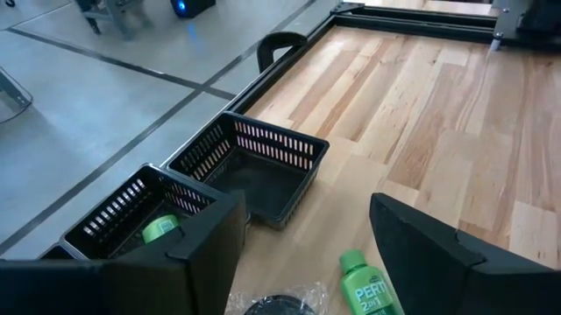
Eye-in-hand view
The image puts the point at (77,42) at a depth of 305 cm.
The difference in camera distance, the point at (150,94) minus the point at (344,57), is 159 cm.
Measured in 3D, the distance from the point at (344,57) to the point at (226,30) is 257 cm.
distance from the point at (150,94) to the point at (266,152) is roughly 207 cm
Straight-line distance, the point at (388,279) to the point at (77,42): 389 cm.
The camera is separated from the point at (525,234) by 27 cm.
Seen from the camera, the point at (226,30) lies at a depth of 278 cm.
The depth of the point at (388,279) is 25 cm.
